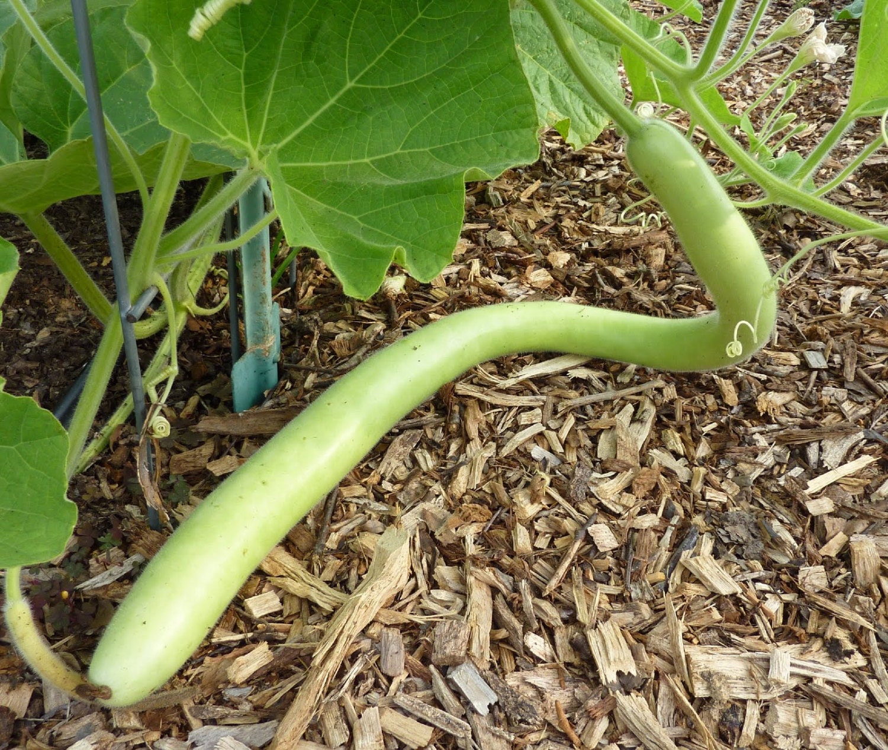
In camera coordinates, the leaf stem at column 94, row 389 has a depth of 75.4 centimeters.
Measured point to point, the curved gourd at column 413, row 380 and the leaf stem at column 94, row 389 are 22.6 centimeters apart.
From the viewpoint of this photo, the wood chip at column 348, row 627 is 77.3 centimeters away.
